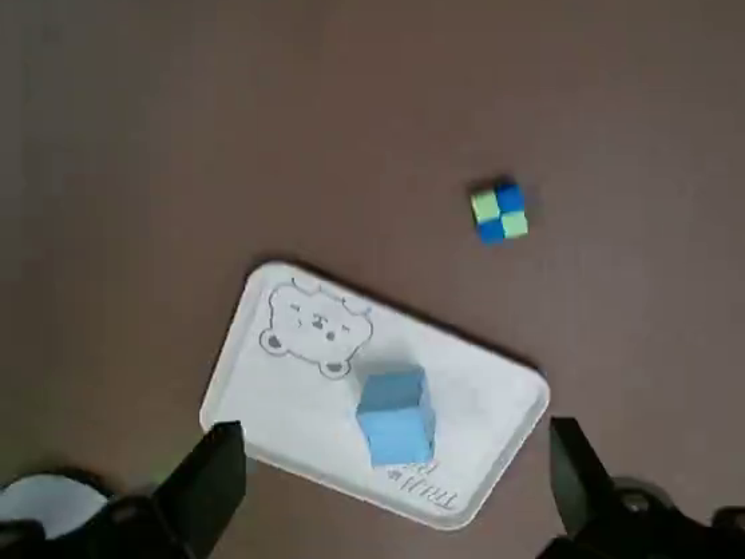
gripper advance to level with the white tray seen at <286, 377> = 341 mm
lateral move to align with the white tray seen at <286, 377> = left by 133 mm
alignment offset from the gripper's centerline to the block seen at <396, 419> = left by 22 mm; down by 138 mm
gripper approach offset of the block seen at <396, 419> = 287 mm
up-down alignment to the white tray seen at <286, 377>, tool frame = down by 121 mm
